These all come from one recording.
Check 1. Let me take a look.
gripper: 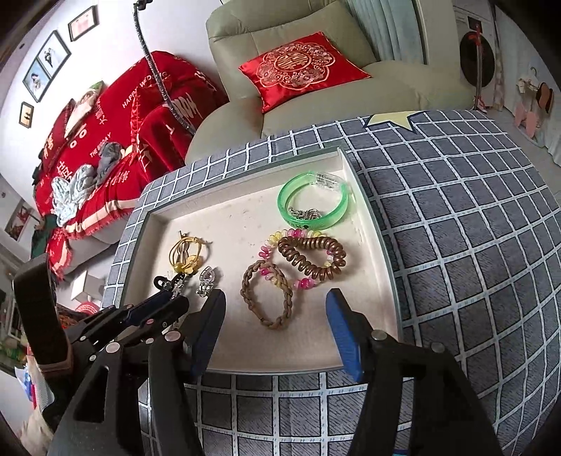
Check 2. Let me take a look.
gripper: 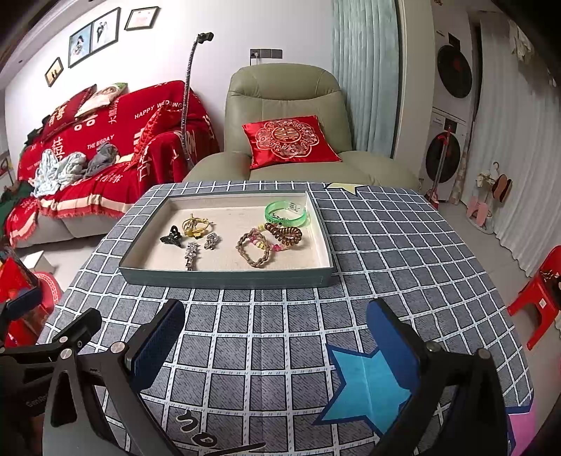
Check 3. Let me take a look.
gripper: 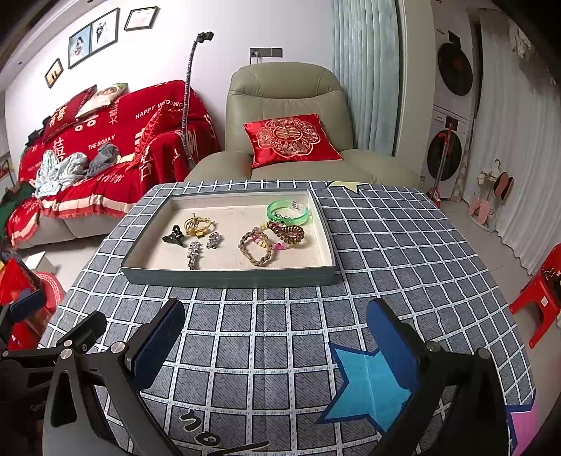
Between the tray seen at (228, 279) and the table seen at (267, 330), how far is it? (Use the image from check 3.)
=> ~3.0 inches
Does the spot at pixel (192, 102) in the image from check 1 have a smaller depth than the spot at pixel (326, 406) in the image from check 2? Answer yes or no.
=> no
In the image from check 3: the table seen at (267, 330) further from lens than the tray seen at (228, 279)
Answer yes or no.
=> no
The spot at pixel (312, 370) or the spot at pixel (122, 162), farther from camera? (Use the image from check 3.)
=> the spot at pixel (122, 162)
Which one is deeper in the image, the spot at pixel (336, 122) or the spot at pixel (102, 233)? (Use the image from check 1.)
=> the spot at pixel (102, 233)
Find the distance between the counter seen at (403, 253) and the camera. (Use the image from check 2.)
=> ~12.4 inches
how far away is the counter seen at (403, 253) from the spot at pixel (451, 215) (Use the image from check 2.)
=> ~74.6 inches
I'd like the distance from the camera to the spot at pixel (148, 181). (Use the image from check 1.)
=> ~32.3 inches
